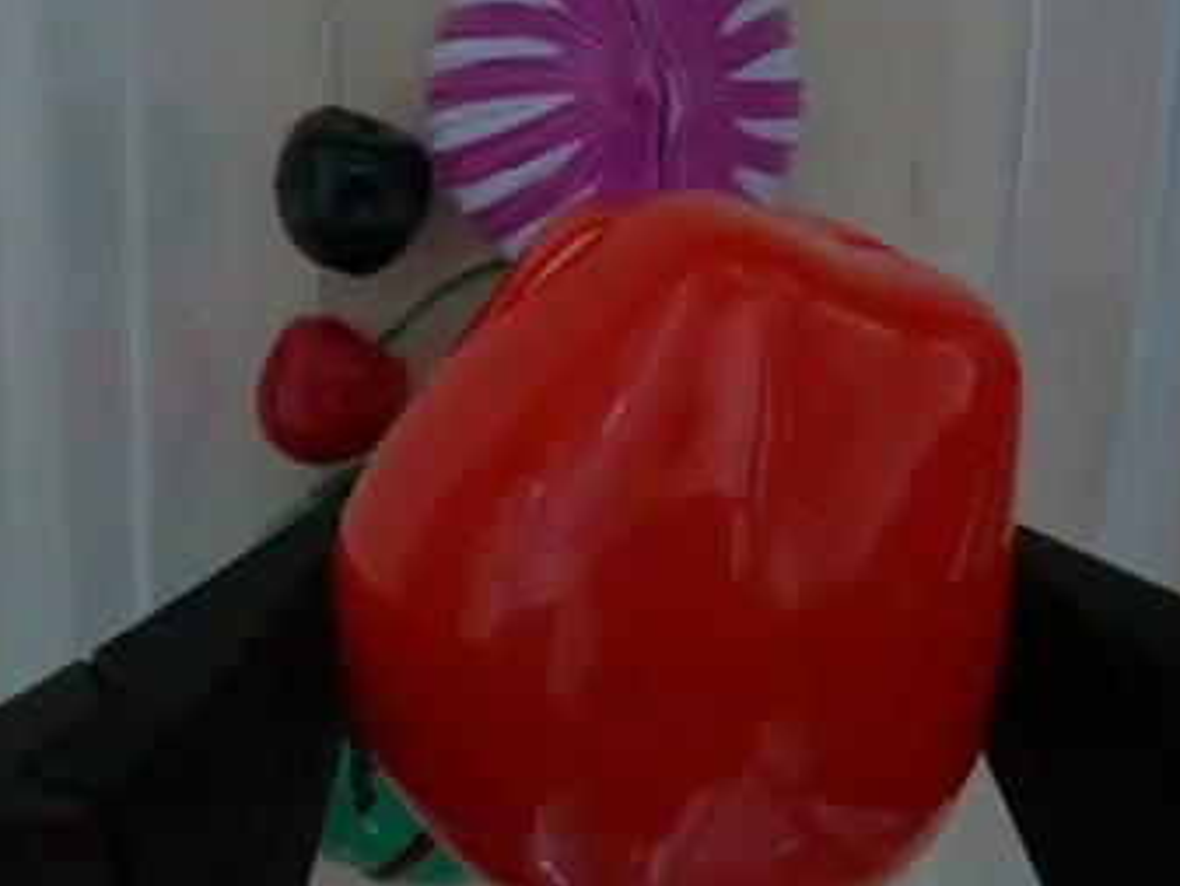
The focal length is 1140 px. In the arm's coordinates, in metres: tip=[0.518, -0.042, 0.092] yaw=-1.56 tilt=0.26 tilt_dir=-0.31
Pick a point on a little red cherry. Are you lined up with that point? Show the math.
Little red cherry: at (327, 386)
Spot straight below the gripper: (658, 580)
Gap right in the image ≈ -0.039 m
Gap up in the image ≈ 0.012 m
Image right, in the arm's axes = (cos(yaw), sin(yaw)) = (cos(-1.56), sin(-1.56)) = (0.011, -1.000)
Image up, in the arm's axes = (-sin(yaw), cos(yaw)) = (1.000, 0.011)
Move = gap right * image right + gap up * image up = -0.039 * (0.011, -1.000) + 0.012 * (1.000, 0.011) = (0.012, 0.039) m
Goal = tip + move = (0.518, -0.042) + (0.012, 0.039) = (0.530, -0.003) m
Distance to move = sqrt(0.012^2 + 0.039^2) = 0.041 m
Lined up (within 0.02 m)? 0.041 >= 0.02, so no
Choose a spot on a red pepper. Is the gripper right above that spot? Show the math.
Red pepper: at (681, 565)
Spot straight below the gripper: (658, 580)
Gap right in the image ≈ -0.004 m
Gap up in the image ≈ 0.010 m
Image right, in the arm's axes = (cos(yaw), sin(yaw)) = (cos(-1.56), sin(-1.56)) = (0.011, -1.000)
Image up, in the arm's axes = (-sin(yaw), cos(yaw)) = (1.000, 0.011)
Move = gap right * image right + gap up * image up = -0.004 * (0.011, -1.000) + 0.010 * (1.000, 0.011) = (0.010, 0.004) m
Goal = tip + move = (0.518, -0.042) + (0.010, 0.004) = (0.528, -0.038) m
Distance to move = sqrt(0.010^2 + 0.004^2) = 0.011 m
Lined up (within 0.02 m)? 0.011 < 0.02, so yes
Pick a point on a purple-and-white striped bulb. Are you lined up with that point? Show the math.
Purple-and-white striped bulb: at (618, 61)
Spot straight below the gripper: (658, 580)
Gap right in the image ≈ 0.002 m
Gap up in the image ≈ 0.056 m
Image right, in the arm's axes = (cos(yaw), sin(yaw)) = (cos(-1.56), sin(-1.56)) = (0.011, -1.000)
Image up, in the arm's axes = (-sin(yaw), cos(yaw)) = (1.000, 0.011)
Move = gap right * image right + gap up * image up = 0.002 * (0.011, -1.000) + 0.056 * (1.000, 0.011) = (0.056, -0.001) m
Goal = tip + move = (0.518, -0.042) + (0.056, -0.001) = (0.574, -0.043) m
Distance to move = sqrt(0.056^2 + (-0.001)^2) = 0.056 m
Lined up (within 0.02 m)? 0.056 >= 0.02, so no
